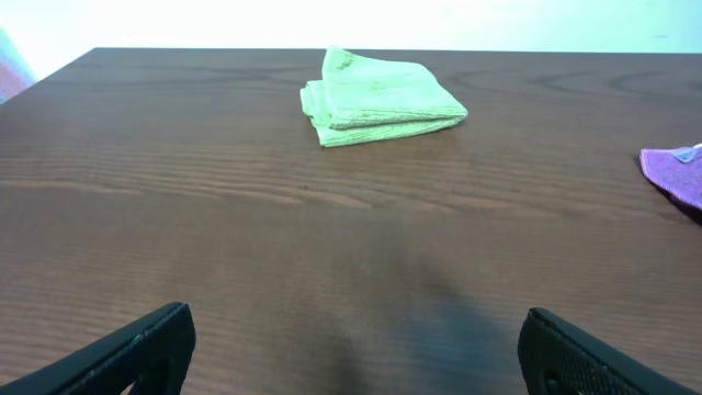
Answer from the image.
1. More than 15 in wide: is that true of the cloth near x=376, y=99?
No
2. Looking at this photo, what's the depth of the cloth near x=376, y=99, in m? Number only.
0.378
